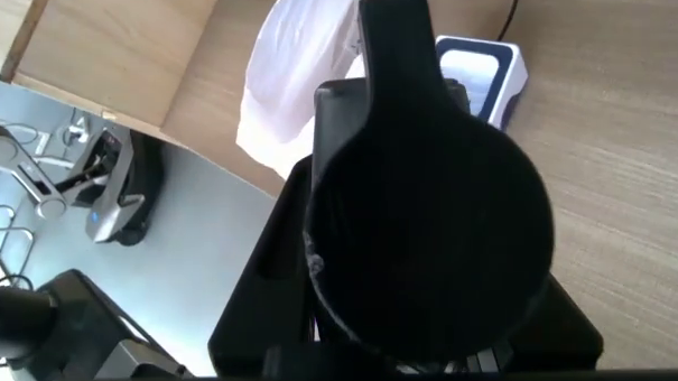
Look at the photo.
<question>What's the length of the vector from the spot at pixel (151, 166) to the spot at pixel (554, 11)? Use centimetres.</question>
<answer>167.2cm</answer>
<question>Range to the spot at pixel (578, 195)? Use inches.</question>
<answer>13.7in</answer>
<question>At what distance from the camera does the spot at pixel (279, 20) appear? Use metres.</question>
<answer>0.498m</answer>
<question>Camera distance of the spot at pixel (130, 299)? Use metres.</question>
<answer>1.683m</answer>
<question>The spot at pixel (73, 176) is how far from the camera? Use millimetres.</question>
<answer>1673mm</answer>
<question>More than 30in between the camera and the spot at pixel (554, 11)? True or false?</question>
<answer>false</answer>
